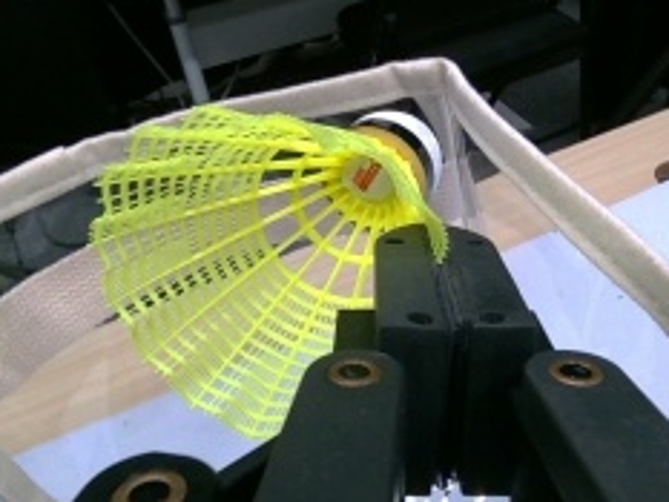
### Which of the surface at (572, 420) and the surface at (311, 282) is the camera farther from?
surface at (311, 282)

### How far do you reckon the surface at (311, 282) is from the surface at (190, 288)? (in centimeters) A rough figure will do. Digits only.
3

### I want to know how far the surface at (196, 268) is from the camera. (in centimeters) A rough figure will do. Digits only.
17

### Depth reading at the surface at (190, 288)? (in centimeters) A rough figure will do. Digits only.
17

